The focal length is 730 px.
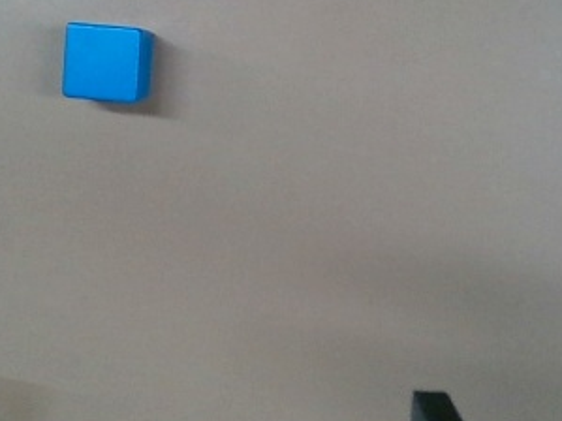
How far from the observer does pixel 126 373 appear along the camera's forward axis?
1.833 feet

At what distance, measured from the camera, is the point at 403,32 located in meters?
0.509

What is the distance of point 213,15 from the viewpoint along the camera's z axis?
504 mm

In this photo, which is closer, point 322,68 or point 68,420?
point 322,68

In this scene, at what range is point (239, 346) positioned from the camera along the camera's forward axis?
21.87 inches

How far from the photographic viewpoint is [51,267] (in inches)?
21.28

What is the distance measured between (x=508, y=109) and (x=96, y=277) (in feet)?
1.063

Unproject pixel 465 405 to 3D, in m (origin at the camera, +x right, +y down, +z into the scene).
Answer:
(0.138, 0.145, 0.568)

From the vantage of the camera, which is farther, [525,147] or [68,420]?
[68,420]

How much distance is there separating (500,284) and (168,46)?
29.9 cm

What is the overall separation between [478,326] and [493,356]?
0.086 feet

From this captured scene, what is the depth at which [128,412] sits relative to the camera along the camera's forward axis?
565 millimetres

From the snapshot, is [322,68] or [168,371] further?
[168,371]

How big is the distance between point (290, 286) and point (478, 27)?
0.231 m

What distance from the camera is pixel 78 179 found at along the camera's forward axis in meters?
0.527

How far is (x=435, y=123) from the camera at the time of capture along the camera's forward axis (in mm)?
523

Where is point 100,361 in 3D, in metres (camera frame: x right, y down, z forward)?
(-0.137, 0.113, 0.556)

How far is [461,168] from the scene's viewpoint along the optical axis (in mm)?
530

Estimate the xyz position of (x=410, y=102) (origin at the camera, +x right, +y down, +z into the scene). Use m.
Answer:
(0.093, -0.078, 0.520)

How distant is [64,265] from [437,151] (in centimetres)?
28.6

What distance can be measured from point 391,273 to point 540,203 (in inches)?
4.68
